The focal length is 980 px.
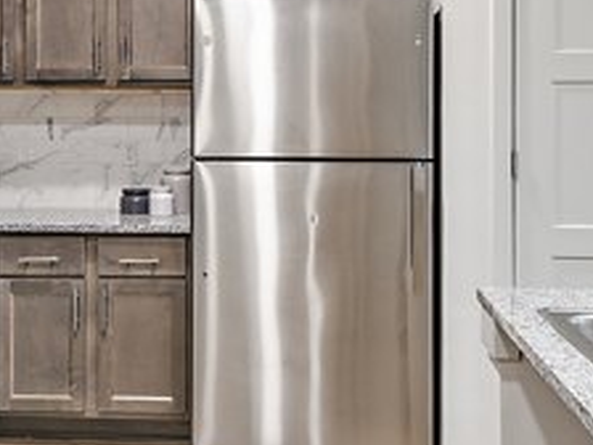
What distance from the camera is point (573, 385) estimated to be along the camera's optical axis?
4.68 ft

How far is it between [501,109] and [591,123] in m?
0.30

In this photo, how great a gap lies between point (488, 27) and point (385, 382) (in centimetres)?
129

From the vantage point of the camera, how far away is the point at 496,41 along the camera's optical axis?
3.30 meters

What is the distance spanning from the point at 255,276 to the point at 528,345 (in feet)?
6.31

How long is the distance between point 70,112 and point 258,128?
124 centimetres

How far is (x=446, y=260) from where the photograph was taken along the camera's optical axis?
346cm

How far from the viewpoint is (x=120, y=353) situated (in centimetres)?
384

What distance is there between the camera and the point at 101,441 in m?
3.95

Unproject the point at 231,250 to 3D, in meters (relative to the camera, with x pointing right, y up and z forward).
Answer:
(-0.24, -0.09, 3.55)

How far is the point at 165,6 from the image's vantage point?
155 inches

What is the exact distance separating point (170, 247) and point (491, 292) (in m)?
1.82

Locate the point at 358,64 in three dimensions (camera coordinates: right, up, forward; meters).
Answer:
(0.22, 0.56, 3.44)

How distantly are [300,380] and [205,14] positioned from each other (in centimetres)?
135

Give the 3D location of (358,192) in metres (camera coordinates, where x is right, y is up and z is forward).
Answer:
(0.22, 0.11, 3.49)

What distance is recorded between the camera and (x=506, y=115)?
10.9 feet

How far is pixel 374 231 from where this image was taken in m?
3.51

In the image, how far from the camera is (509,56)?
10.8 ft
